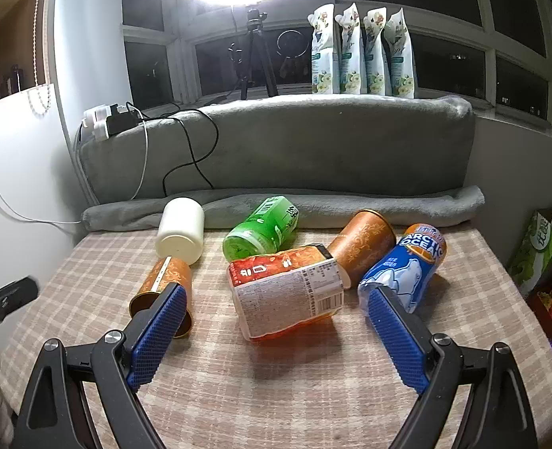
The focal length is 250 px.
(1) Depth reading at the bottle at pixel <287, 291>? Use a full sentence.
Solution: The bottle at pixel <287, 291> appears at a camera distance of 19.6 centimetres.
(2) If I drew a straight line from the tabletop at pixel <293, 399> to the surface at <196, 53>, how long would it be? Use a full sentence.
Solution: The distance from the tabletop at pixel <293, 399> to the surface at <196, 53> is 128.3 centimetres.
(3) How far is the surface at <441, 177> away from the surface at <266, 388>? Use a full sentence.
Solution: The Euclidean distance from the surface at <441, 177> to the surface at <266, 388> measures 41.6 centimetres.
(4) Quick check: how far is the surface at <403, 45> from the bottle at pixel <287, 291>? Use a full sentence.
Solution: The vector from the surface at <403, 45> to the bottle at pixel <287, 291> has a length of 54.1 centimetres.
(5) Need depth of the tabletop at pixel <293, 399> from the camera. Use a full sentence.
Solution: The tabletop at pixel <293, 399> is at a depth of 17.0 centimetres.
